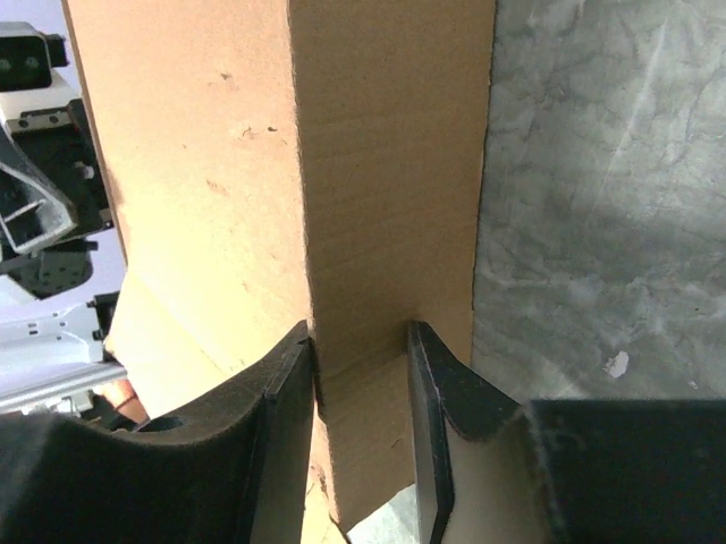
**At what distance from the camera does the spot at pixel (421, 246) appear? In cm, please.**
Approximately 13.8 centimeters

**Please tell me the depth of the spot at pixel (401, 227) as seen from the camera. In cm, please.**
Approximately 13.1 centimeters

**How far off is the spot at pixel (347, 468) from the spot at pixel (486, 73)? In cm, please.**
Approximately 12.2 centimeters

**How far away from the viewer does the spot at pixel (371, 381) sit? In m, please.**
Approximately 0.145 meters

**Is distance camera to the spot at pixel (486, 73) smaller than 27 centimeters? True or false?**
True

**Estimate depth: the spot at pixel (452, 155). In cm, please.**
Approximately 13.3 centimeters

